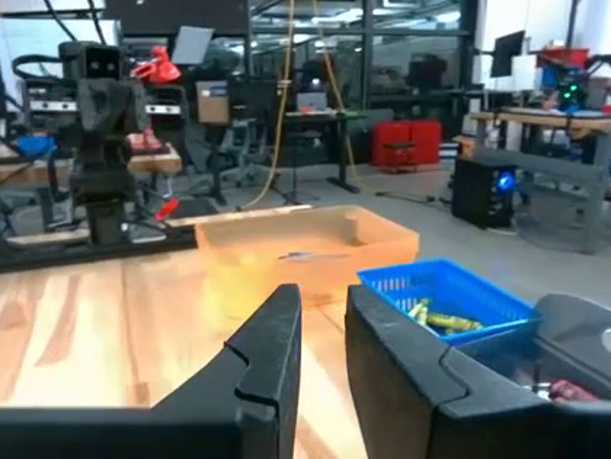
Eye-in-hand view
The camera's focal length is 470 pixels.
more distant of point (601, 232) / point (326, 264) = point (601, 232)
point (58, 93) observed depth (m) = 0.52
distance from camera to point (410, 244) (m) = 0.58
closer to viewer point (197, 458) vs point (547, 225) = point (197, 458)
